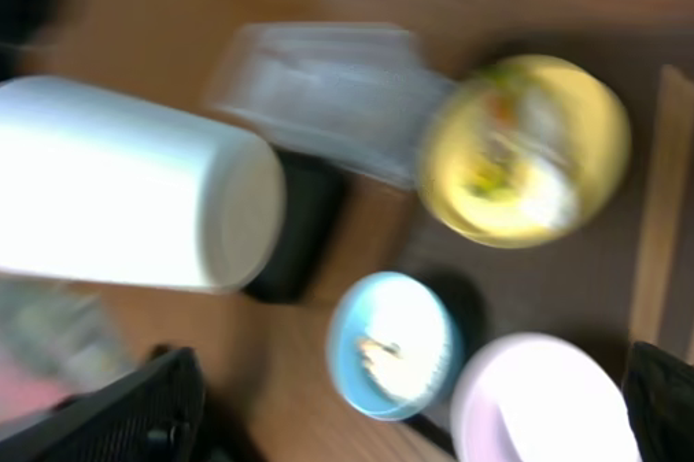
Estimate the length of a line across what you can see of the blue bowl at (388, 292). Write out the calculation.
True span ~ 12.6 cm
Opposite edges: (351, 289), (428, 404)
Apparent span = sqrt((428 - 351)**2 + (404 - 289)**2) = 138 px
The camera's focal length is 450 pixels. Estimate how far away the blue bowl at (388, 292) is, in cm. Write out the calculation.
Depth = focal length * true span / apparent span = 450 * 12.6 / 138 = 41.1 cm
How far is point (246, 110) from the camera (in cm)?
59.1
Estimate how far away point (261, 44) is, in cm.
63.5
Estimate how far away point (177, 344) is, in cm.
63.8
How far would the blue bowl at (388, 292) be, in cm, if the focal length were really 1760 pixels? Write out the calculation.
Depth = focal length * true span / apparent span = 1760 * 12.6 / 138 = 160.7 cm
